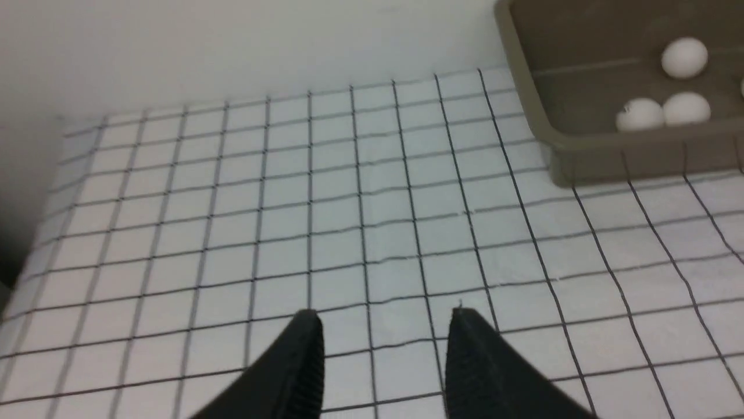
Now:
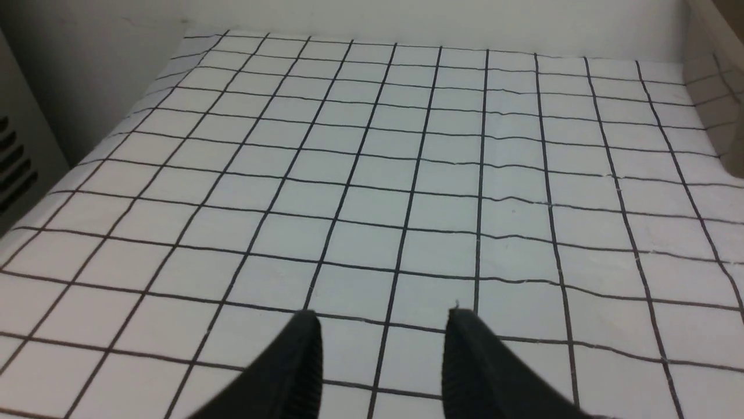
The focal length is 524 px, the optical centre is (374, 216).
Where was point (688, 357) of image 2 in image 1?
hidden
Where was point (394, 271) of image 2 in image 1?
hidden
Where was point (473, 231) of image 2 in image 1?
[363, 302]
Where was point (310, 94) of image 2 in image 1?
[202, 182]
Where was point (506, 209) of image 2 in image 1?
[387, 271]
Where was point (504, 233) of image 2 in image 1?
[388, 297]
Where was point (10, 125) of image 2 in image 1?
out of view
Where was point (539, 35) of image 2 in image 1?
[391, 65]
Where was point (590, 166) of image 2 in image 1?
[448, 205]
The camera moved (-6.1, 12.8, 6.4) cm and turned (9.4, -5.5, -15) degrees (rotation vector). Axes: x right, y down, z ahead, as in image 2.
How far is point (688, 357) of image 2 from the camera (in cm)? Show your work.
Match in image 1: hidden, so can't triangulate
Depth ≈ 27.2 cm
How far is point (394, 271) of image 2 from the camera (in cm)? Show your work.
Match in image 1: hidden, so can't triangulate
Depth ≈ 32.0 cm
